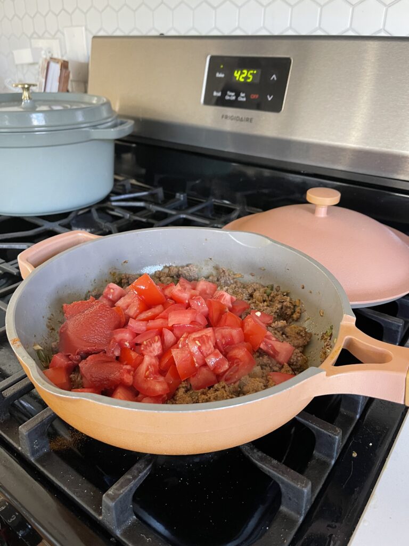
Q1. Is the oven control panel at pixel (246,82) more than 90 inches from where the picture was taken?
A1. Nope.

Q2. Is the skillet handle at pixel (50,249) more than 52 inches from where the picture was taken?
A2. Nope.

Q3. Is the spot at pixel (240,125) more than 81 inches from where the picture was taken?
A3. Nope.

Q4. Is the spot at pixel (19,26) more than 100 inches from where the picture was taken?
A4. Nope.

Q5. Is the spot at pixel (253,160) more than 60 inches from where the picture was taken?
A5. Nope.

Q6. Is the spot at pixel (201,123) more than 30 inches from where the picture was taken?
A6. Yep.

